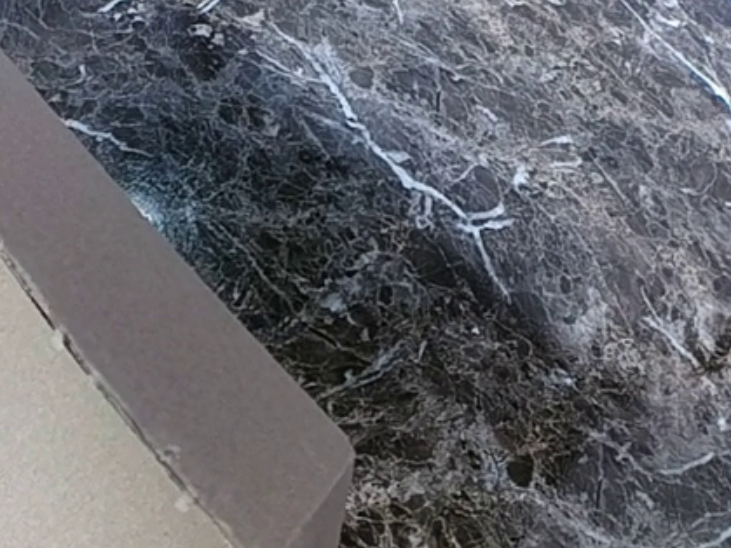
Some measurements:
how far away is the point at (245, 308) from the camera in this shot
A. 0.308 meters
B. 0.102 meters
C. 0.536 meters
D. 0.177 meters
A
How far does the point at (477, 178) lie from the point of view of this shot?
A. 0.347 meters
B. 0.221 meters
A
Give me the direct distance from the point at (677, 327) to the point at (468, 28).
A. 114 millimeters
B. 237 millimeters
B
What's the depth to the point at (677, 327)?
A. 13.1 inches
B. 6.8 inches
A
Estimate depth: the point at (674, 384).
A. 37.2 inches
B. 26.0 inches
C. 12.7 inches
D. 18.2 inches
C
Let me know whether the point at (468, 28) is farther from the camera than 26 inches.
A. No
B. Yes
A
